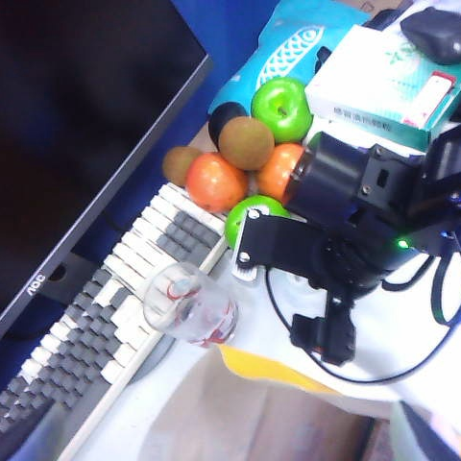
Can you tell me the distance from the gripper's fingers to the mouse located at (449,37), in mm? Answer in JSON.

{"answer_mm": 443}

